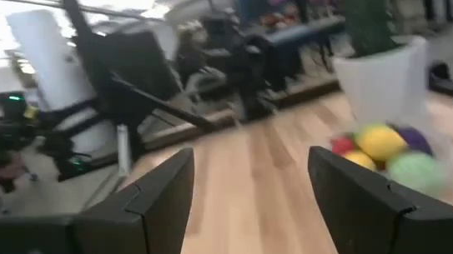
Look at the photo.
Q1. Tell me the width of the yellow toy lemon seen at <380, 141> in the real world. (Unit: inches)
A1. 1.9 inches.

Q2. Estimate the camera's range to the yellow toy lemon seen at <380, 141>. (Unit: inches)
A2. 13.4 inches.

